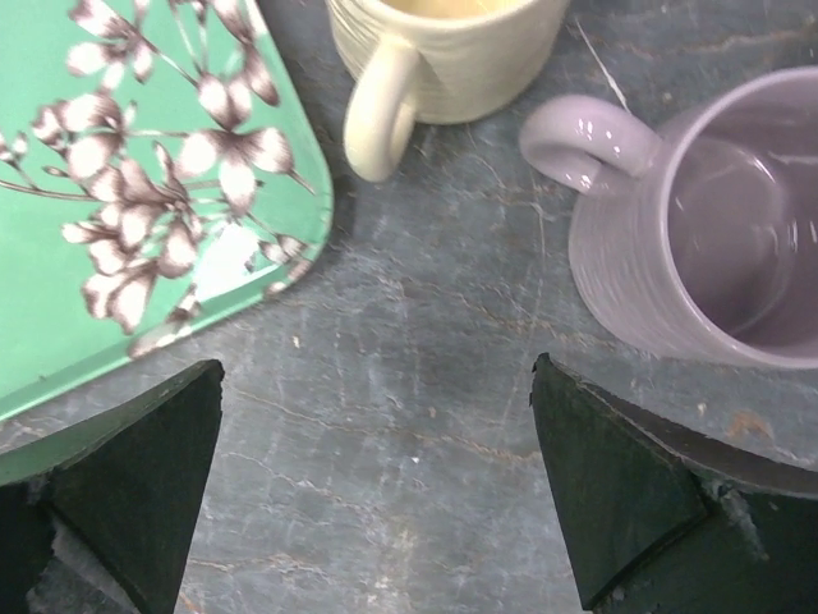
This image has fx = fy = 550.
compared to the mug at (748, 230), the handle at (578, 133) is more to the left in this shot.
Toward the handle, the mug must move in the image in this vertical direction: up.
